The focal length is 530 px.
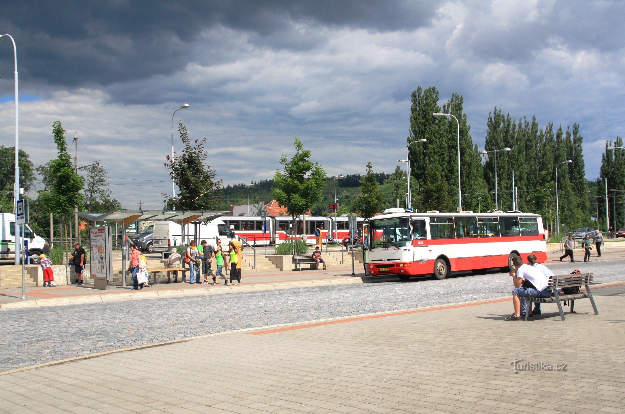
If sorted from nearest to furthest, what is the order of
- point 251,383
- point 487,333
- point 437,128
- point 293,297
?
point 251,383
point 487,333
point 293,297
point 437,128

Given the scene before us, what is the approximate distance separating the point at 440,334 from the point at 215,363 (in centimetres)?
340

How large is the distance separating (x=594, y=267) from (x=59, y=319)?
23407 mm

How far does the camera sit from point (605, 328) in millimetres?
8141

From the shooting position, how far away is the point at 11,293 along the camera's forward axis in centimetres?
1697

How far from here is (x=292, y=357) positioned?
22.5 ft

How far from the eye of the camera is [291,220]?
50.6 metres

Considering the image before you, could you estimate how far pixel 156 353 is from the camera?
24.6ft

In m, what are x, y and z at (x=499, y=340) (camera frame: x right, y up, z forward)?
(2.59, -1.84, 7.39)

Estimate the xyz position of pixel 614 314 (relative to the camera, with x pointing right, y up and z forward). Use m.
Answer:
(5.43, -1.94, 9.60)

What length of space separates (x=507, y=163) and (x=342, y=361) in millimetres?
60766

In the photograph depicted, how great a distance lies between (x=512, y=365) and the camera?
19.1 feet

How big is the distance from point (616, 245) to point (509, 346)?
48.1 m

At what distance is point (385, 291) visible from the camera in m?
17.2

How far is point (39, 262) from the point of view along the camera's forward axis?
2445cm

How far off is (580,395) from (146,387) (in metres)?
4.21

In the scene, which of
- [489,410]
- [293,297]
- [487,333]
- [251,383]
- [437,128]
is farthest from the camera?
[437,128]

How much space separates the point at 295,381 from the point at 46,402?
96.2 inches

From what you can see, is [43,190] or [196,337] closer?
[196,337]

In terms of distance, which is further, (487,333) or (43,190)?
(43,190)

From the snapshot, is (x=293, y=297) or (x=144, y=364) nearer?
(x=144, y=364)

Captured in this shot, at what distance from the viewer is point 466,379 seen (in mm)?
5320

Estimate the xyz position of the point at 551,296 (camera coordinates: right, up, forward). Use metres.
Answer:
(4.24, -1.58, 9.47)
